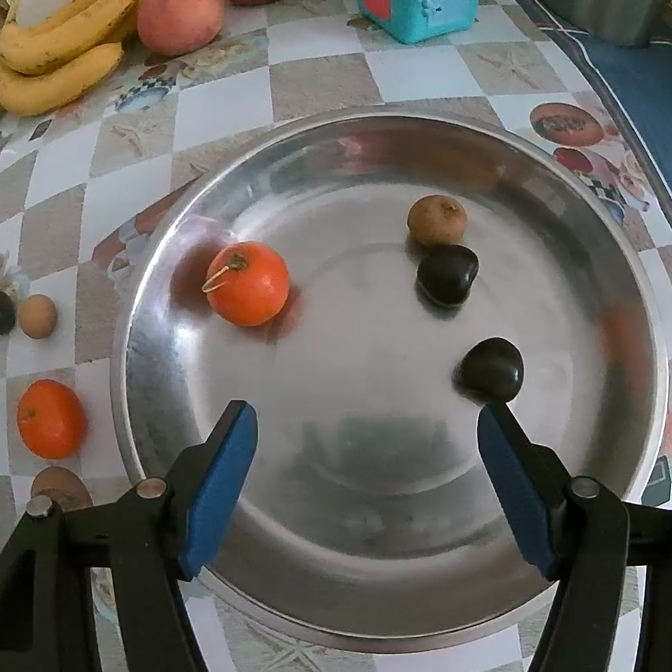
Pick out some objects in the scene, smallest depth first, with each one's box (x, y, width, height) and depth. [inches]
1. round metal tray: [111, 109, 556, 542], 6.1 in
2. black plum: [456, 337, 68, 65], 6.2 in
3. black plum: [417, 245, 62, 62], 6.7 in

